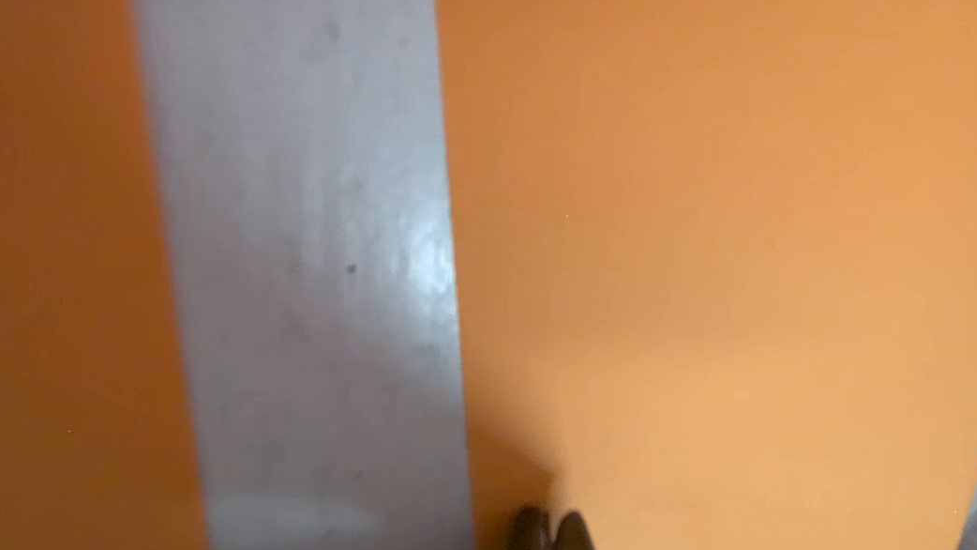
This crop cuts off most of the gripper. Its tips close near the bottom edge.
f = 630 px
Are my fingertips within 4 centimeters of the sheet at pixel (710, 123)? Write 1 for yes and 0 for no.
0
